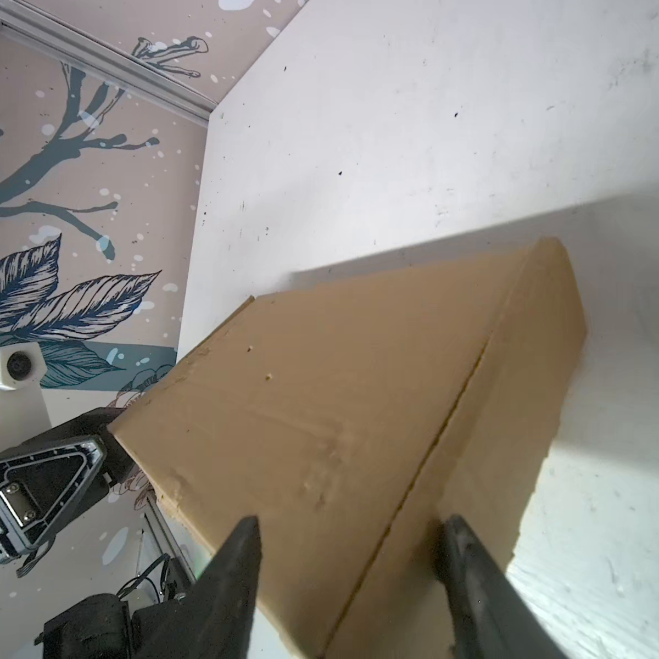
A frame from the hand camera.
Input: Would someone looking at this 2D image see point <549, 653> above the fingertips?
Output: no
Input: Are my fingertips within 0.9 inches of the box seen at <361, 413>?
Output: no
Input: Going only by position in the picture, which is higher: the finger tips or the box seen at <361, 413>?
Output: the box seen at <361, 413>
